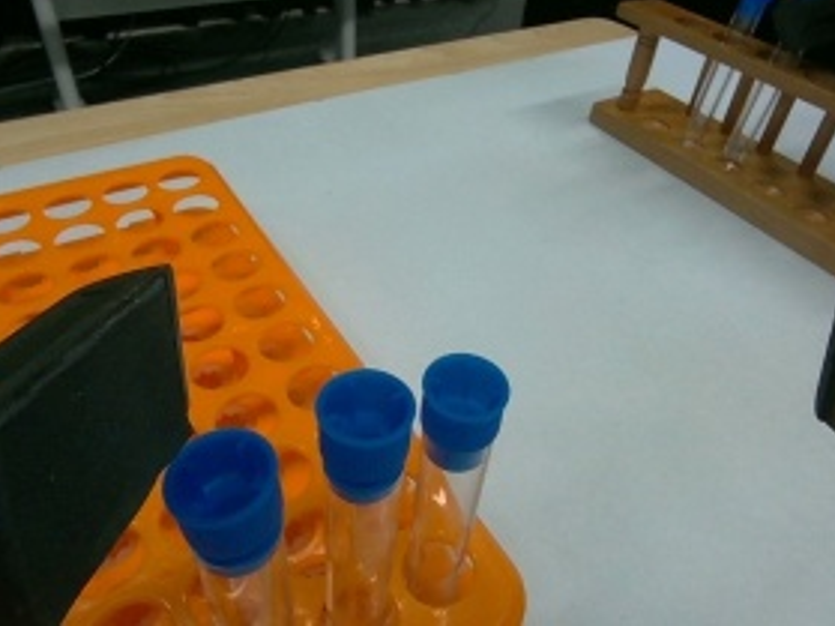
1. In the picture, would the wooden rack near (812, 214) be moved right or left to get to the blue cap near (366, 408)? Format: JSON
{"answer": "left"}
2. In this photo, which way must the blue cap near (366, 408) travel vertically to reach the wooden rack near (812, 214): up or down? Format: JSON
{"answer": "up"}
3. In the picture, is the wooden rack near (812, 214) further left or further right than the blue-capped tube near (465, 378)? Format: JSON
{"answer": "right"}
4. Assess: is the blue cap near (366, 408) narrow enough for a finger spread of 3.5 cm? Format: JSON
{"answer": true}
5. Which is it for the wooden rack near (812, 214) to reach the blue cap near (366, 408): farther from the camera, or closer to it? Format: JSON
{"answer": "closer"}
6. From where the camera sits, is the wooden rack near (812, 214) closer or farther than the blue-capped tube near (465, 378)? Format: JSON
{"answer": "farther"}
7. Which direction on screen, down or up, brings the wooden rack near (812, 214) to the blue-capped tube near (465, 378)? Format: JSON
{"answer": "down"}
